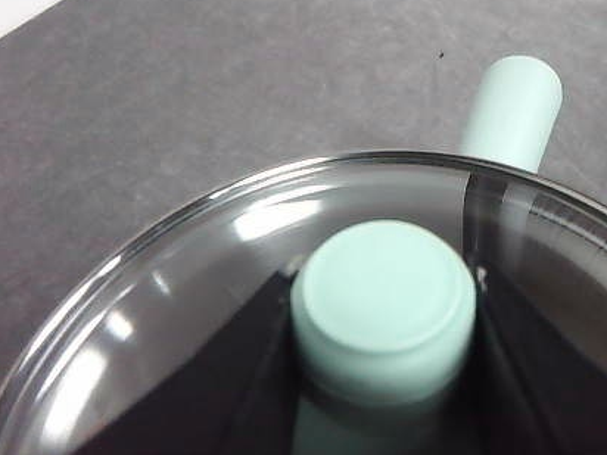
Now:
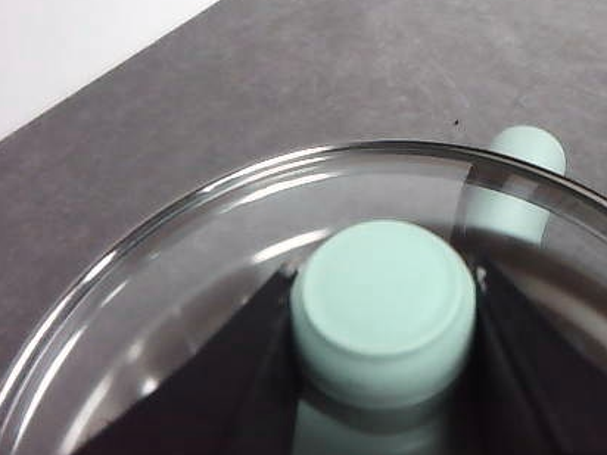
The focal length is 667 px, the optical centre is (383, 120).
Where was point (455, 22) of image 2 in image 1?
out of view
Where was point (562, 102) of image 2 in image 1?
[551, 36]
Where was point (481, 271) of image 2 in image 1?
on the gripper
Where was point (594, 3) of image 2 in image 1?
out of view
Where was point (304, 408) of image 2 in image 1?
moved
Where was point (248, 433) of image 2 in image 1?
on the gripper
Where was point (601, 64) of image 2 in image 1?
out of view
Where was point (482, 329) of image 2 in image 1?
on the gripper
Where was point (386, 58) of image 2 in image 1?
out of view
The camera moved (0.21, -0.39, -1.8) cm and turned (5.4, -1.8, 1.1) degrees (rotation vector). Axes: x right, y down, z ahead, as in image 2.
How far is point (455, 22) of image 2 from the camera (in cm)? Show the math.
In image 1: out of view, so can't triangulate
Depth by eye: about 58.3 cm
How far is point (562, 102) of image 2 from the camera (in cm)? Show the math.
In image 1: (551, 36)
Lens distortion: small
Corrected for the turn = (551, 36) rotated by (-5.4, 1.8, -1.1) degrees = (571, 95)
Shift in x = 571 - 562 = 9 px, too small to triangulate
Depth by eye: about 48.7 cm
